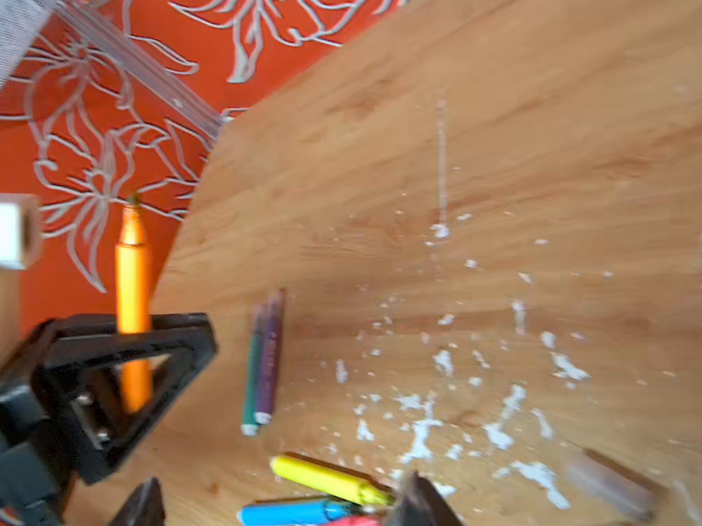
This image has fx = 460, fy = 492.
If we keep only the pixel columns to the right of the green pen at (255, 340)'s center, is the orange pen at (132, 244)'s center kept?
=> no
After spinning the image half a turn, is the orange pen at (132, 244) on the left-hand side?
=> no
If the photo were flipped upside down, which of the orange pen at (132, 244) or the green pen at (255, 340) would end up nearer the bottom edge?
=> the orange pen
